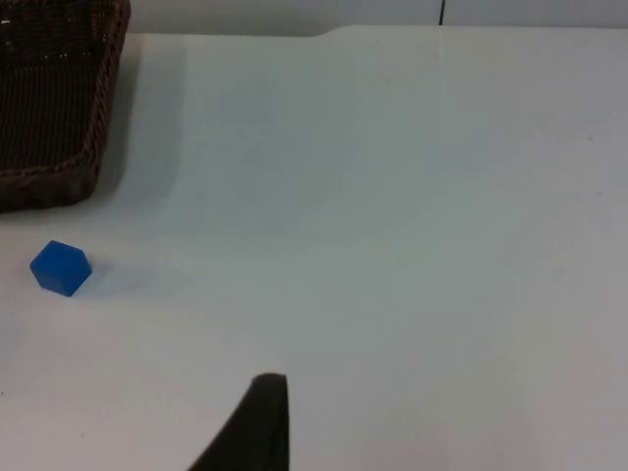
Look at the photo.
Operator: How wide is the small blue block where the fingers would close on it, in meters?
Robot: 0.041 metres
